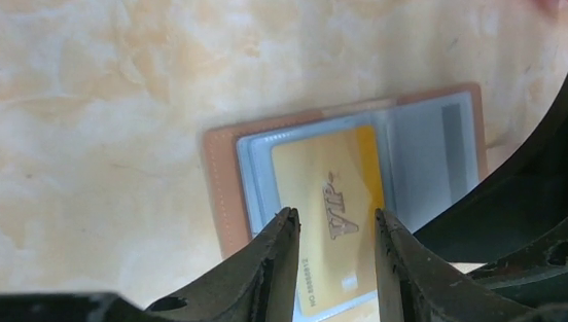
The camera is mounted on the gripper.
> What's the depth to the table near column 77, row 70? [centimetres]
18.1
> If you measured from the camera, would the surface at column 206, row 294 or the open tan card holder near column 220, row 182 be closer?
surface at column 206, row 294
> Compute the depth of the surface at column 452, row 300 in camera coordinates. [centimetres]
7.3
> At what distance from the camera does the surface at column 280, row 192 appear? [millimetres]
215
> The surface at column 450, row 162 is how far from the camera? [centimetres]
24.7
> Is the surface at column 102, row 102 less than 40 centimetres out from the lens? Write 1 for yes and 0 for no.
1
